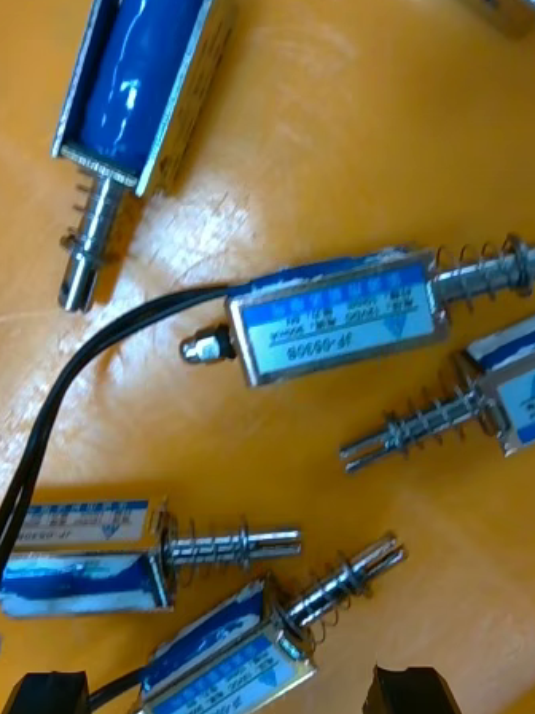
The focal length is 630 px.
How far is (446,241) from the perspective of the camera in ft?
0.334

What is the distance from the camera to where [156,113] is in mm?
88

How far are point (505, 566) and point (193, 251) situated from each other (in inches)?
3.11

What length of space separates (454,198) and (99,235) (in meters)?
0.055

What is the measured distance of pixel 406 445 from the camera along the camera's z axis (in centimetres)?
10.0

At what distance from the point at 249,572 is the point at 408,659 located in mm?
36

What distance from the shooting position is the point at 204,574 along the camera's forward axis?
115 millimetres

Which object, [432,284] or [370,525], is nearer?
[432,284]

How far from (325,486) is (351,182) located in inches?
2.03

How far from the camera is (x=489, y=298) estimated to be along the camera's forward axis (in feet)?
0.336

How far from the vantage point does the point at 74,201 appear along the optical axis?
104 millimetres

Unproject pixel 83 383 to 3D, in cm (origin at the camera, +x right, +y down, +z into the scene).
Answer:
(-3.3, 0.5, 10.9)

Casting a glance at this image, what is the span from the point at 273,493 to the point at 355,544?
0.018m

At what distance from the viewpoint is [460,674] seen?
0.388 ft

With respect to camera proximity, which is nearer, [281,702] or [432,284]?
[432,284]

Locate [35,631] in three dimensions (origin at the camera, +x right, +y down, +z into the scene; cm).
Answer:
(-4.7, 5.5, 12.0)

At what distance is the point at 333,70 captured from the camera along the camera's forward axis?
97 mm

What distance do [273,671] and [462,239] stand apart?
0.254ft

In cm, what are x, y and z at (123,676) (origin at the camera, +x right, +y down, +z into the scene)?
(-2.7, 6.0, 11.3)

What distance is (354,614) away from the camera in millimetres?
117

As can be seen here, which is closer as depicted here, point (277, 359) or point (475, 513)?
point (277, 359)
